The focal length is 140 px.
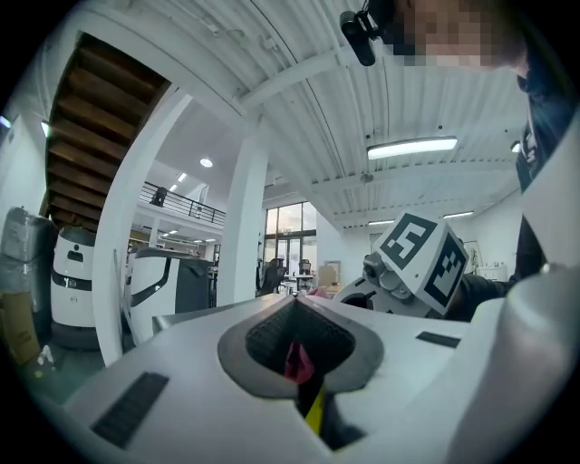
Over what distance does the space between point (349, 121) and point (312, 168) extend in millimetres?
1025

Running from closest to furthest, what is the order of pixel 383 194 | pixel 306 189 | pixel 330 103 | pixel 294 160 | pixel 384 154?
pixel 330 103 → pixel 384 154 → pixel 294 160 → pixel 306 189 → pixel 383 194

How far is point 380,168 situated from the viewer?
6.740 feet

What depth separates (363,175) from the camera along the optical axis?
1.80 meters

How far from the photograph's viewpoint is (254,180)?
3.877ft

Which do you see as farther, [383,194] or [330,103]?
[383,194]

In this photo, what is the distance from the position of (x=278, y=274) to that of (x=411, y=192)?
3.56 m

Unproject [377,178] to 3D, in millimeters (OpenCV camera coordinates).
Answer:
(1509, -886, 2123)

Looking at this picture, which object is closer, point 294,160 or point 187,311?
point 187,311

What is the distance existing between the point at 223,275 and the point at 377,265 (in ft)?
3.72

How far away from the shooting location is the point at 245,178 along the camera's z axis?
1.14 metres

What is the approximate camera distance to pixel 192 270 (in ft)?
3.35

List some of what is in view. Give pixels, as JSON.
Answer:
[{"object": "yellow label", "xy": [314, 412]}]

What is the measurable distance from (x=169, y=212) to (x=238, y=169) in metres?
5.62

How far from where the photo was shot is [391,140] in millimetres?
1449

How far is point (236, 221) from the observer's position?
1055mm

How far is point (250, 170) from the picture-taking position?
3.769 feet

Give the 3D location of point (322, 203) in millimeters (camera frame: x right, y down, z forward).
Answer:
(718, -590, 3213)
